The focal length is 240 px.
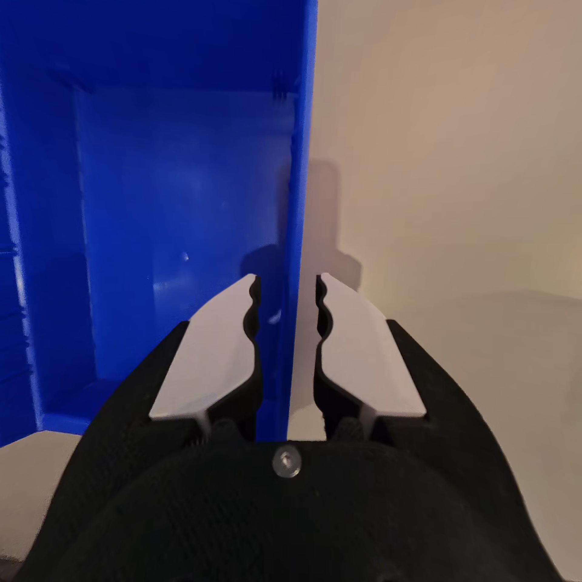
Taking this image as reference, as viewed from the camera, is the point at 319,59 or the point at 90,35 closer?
the point at 90,35

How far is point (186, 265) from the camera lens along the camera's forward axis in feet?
0.71

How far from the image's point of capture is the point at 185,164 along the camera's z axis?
0.660 feet

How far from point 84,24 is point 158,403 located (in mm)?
219

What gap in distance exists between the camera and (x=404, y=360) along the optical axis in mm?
78

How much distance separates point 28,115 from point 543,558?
1.006 ft

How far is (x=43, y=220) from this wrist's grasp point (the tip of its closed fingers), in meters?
0.20

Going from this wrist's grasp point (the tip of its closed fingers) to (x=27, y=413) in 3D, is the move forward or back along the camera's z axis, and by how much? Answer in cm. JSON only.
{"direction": "forward", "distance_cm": 4.5}

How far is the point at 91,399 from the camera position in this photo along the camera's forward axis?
22.1 cm

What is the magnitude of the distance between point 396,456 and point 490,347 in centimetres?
21.7

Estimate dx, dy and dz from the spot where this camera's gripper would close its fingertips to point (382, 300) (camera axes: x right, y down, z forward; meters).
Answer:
(0.080, 0.015, 0.064)

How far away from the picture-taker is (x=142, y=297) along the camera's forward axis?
0.23 m

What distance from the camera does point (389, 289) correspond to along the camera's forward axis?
207 millimetres

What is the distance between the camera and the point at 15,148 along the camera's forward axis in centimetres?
16.5

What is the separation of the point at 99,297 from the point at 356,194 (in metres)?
0.25

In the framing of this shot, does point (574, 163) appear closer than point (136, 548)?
No

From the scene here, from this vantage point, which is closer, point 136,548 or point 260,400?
point 136,548

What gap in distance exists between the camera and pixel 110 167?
8.14 inches

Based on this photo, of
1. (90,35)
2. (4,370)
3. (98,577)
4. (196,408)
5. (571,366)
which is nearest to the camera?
(98,577)

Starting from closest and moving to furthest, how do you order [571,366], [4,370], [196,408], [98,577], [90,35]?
[98,577] < [196,408] < [90,35] < [4,370] < [571,366]

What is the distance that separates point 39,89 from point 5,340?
179 millimetres

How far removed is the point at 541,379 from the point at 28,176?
43.2 centimetres

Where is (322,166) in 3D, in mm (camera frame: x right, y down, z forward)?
(25, -99, 195)

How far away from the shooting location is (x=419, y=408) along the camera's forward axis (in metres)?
0.06

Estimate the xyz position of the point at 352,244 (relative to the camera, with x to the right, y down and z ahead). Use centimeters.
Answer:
(5.1, -3.9, 20.3)

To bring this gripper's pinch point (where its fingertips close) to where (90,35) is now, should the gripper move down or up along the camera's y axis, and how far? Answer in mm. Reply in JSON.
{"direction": "up", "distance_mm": 150}

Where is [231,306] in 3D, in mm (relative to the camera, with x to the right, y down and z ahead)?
(-25, 6, 103)
